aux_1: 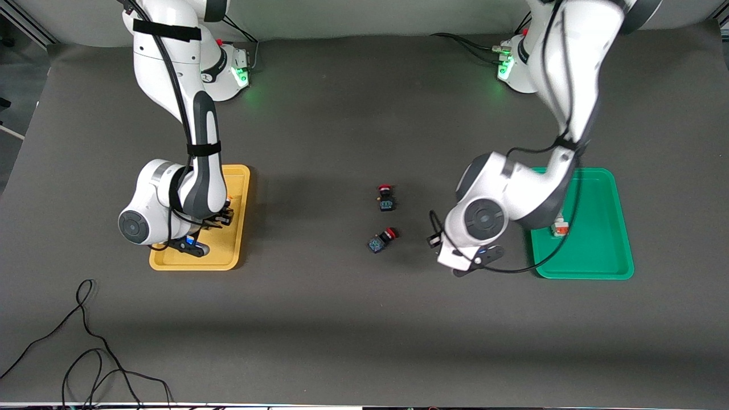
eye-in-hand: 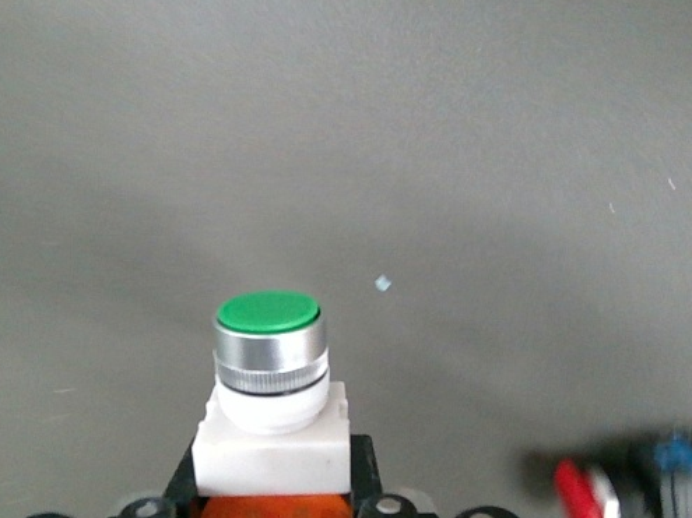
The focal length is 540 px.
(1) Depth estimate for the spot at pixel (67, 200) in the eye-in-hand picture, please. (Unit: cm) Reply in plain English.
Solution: Its depth is about 25.1cm.
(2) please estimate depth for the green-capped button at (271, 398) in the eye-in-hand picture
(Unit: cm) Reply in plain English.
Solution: 12.3cm or so.
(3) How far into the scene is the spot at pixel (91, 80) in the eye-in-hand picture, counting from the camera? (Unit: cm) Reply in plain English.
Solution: 23.5cm from the camera.
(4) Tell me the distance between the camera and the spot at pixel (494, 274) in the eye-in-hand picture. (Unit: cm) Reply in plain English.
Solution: 25.3cm or so.
